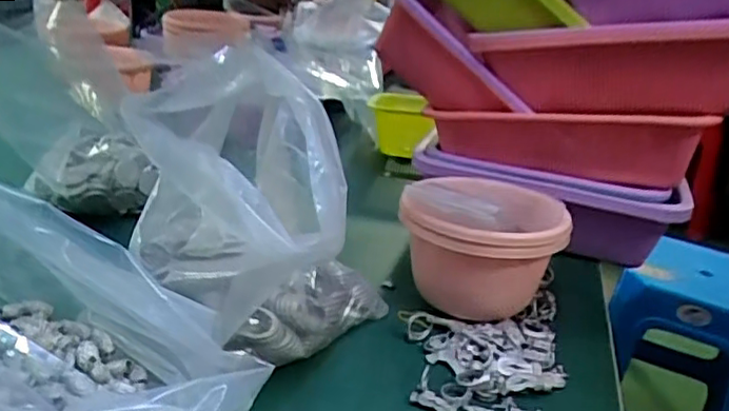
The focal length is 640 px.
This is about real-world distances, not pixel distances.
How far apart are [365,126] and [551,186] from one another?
448 millimetres

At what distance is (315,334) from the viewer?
0.493 m

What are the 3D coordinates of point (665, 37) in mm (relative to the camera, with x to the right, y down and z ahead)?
(250, -140, 534)

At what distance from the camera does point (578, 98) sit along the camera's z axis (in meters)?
0.598

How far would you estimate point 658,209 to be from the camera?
631 millimetres

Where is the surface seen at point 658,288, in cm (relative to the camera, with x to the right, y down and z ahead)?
(51.3, 14.4, 111.8)

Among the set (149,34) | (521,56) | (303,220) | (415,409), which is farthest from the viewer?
(149,34)

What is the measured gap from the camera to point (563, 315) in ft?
1.933

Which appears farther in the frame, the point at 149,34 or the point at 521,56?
the point at 149,34

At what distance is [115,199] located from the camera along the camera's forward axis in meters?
0.682

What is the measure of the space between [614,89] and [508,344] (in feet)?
0.855

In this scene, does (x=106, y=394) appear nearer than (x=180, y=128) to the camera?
Yes

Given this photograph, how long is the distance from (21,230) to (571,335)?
0.441 m

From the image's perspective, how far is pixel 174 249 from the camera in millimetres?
479

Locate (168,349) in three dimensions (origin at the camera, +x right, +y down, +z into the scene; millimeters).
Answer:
(-121, 89, 395)

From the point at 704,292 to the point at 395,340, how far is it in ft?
2.704

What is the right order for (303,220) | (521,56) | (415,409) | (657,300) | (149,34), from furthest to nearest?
(149,34)
(657,300)
(521,56)
(415,409)
(303,220)

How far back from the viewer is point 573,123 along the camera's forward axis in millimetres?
606

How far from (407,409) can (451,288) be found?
128 millimetres

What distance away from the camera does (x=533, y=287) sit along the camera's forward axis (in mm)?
554

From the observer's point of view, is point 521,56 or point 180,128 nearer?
point 180,128

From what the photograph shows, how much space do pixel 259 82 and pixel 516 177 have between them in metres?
0.287

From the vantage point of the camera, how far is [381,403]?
481 millimetres
